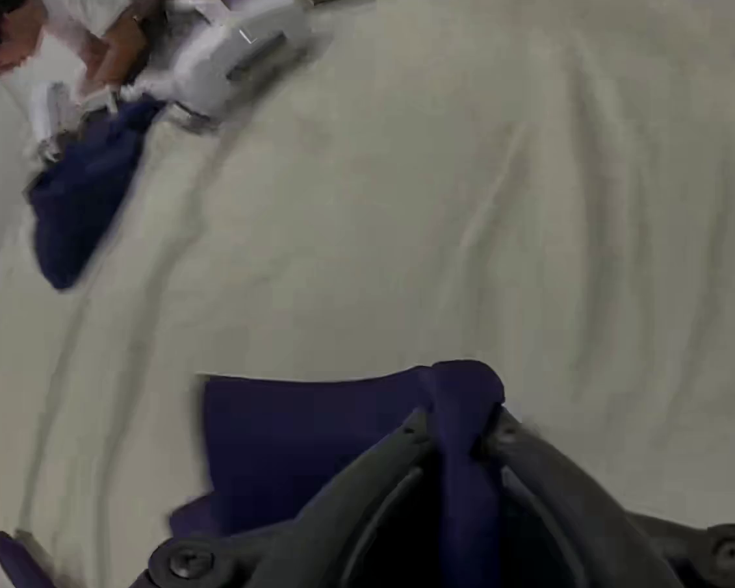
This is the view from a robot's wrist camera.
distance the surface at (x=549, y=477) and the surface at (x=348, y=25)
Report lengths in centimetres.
About 46.5 centimetres
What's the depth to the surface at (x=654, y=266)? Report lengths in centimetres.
About 12.9 centimetres
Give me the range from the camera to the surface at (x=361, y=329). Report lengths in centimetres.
About 17.8 centimetres
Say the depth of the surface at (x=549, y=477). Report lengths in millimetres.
About 68 millimetres
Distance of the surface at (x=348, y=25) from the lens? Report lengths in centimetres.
About 36.2 centimetres
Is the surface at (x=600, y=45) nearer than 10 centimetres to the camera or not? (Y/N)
N
